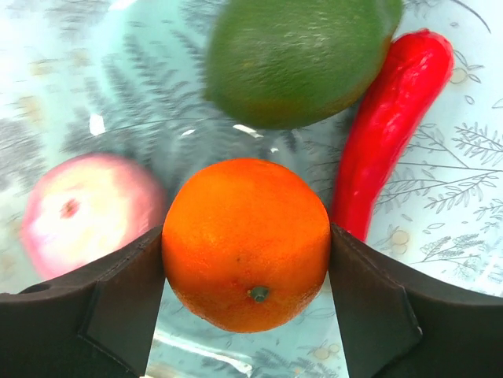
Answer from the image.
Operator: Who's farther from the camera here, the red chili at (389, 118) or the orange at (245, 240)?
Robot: the red chili
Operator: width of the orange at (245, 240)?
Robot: 6.8 cm
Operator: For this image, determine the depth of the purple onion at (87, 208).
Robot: 15.2 cm
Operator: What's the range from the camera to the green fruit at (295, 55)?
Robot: 11.4 cm
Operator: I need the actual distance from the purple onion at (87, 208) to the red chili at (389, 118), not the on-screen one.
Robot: 15.1 cm
